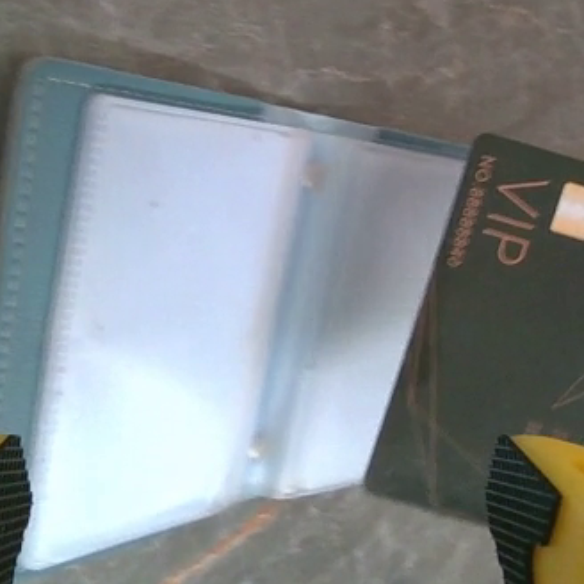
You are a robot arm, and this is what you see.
### How long is a straight line from the fingertips to the brownish-grey printed card seen at column 567, row 255, in centimetres? Just the number.
9.1

### Gripper aimed at the card holder seen at column 210, row 259, within 2.2 cm?
yes

### How deep is the card holder seen at column 210, row 259 relative to the fingertips, in the gripper's pointing direction, in centimetres? Just the number.
6.3

